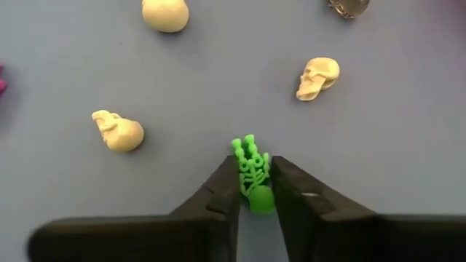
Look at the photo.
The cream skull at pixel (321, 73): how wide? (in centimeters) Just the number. 1.5
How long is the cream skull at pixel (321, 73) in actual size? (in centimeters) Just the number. 2.2
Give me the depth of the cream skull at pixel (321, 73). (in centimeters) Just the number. 11.0
